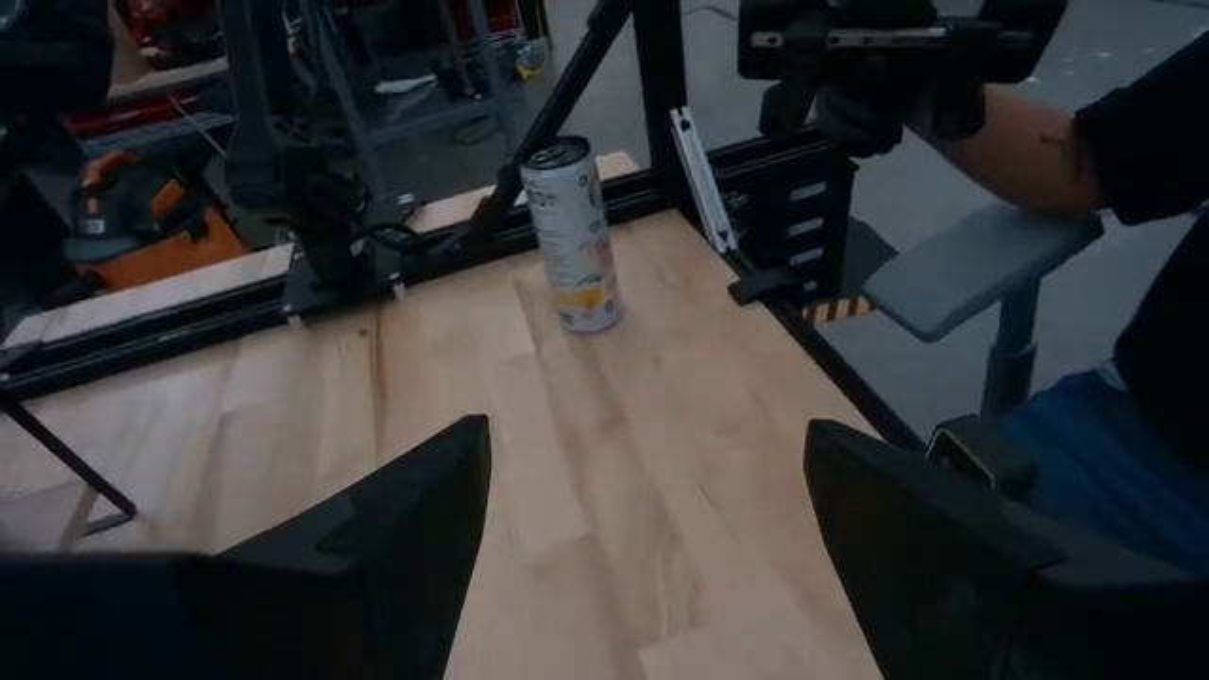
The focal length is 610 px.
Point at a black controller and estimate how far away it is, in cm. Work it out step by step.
Position in the image: (813, 40)
Endpoints: (739, 69), (1034, 69)
Size in the image = 1034 - 739 = 295 px
Physical size: about 16.7 cm
Distance = focal length * physical size / size in the image = 610 * 16.7 / 295 = 34.5 cm
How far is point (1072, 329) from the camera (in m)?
1.495
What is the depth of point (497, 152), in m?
2.913
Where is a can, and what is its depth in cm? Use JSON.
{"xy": [560, 176], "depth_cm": 43.8}
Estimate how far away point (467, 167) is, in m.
2.820
